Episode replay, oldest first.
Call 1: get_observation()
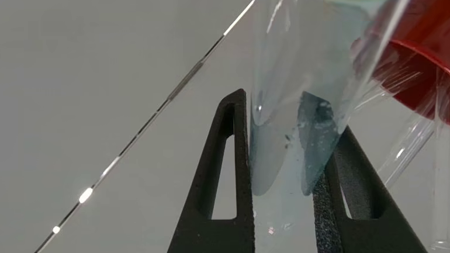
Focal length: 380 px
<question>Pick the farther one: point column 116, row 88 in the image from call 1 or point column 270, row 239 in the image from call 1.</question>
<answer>Point column 270, row 239 in the image from call 1</answer>
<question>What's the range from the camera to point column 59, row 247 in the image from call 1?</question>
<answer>0.344 m</answer>
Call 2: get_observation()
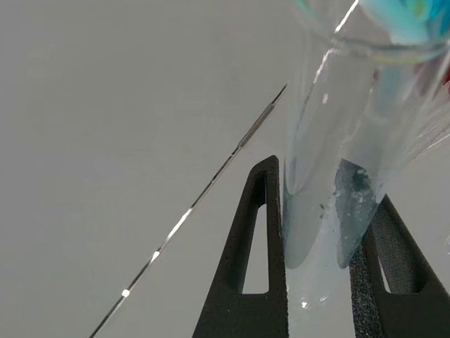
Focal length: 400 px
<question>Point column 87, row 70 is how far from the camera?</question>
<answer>0.327 m</answer>
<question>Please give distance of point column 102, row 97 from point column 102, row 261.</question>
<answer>0.137 m</answer>
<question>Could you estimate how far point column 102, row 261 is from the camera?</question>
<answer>0.352 m</answer>
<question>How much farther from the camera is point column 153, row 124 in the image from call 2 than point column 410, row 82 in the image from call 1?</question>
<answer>0.102 m</answer>
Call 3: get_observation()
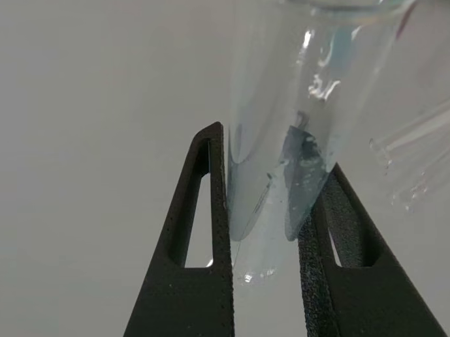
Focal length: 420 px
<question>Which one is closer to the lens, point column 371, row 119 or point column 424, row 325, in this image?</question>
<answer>Point column 424, row 325</answer>
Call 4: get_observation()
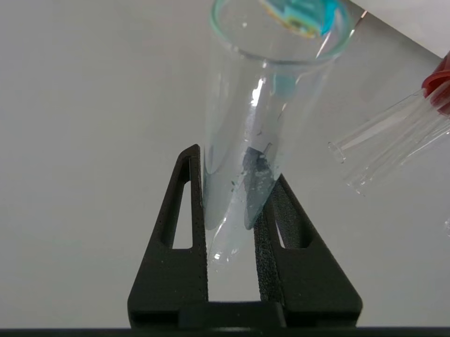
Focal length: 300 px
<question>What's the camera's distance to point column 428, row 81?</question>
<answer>0.223 m</answer>
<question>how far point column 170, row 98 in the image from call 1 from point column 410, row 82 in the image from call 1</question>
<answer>0.196 m</answer>
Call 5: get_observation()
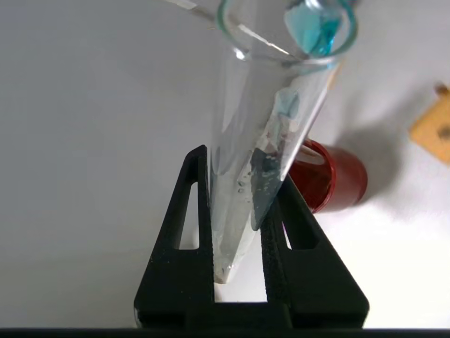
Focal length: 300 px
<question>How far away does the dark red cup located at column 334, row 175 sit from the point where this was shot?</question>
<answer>0.299 m</answer>
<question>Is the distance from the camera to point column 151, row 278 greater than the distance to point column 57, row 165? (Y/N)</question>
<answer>N</answer>
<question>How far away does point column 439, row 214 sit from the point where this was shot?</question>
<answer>0.315 m</answer>
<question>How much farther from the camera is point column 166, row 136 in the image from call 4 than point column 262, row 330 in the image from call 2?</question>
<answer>0.286 m</answer>
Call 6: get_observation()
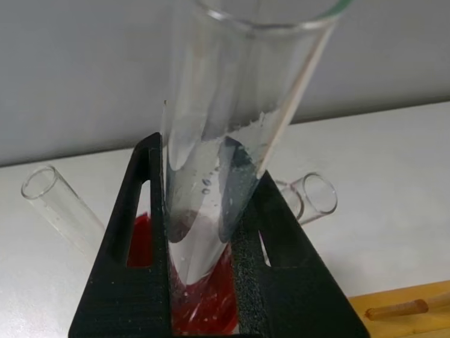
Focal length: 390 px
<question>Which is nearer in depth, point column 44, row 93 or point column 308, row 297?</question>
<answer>Point column 308, row 297</answer>
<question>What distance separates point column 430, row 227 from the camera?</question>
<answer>0.346 m</answer>
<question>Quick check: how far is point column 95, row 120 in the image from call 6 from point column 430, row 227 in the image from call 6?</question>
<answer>0.287 m</answer>
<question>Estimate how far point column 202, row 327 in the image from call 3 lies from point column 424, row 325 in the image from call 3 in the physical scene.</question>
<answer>0.037 m</answer>
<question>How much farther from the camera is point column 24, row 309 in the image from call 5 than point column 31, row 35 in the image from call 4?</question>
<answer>0.143 m</answer>
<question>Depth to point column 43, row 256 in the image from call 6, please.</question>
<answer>0.309 m</answer>
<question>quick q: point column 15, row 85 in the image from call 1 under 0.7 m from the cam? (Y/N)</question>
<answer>Y</answer>
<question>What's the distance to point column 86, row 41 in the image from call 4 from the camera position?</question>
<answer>0.346 m</answer>
